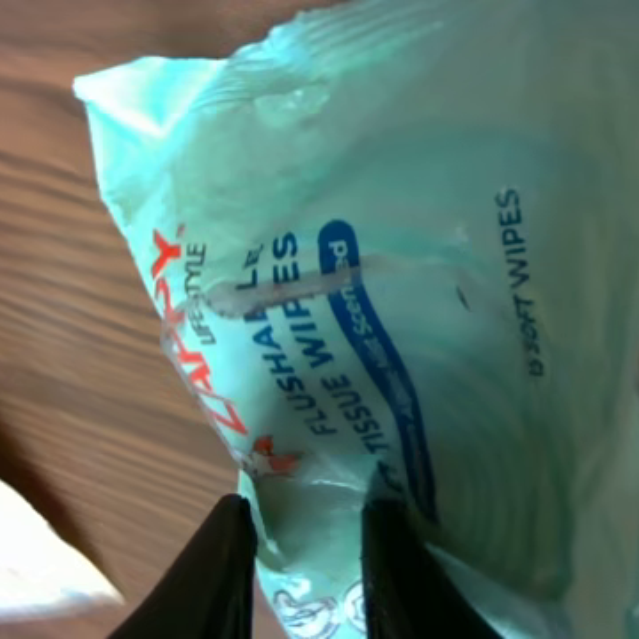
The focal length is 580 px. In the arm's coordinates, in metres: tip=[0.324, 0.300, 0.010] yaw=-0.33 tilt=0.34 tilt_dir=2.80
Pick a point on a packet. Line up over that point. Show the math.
Packet: at (384, 183)
Going straight down, the gripper lands at: (323, 528)
Gap right in the picture ≈ 0.005 m
Gap up in the picture ≈ 0.054 m
Picture right, in the arm's axes = (cos(yaw), sin(yaw)) = (cos(-0.33), sin(-0.33)) = (0.946, -0.324)
Picture up, in the arm's axes = (-sin(yaw), cos(yaw)) = (0.324, 0.946)
Move = gap right × picture right + gap up × picture up = 0.005 × (0.946, -0.324) + 0.054 × (0.324, 0.946) = (0.022, 0.049) m
Goal = tip + move = (0.324, 0.300) + (0.022, 0.049) = (0.346, 0.349) m
Length of the move = √(0.022² + 0.049²) = 0.054 m
Lined up before the move (within 0.02 m)? 0.054 ≥ 0.02, so no
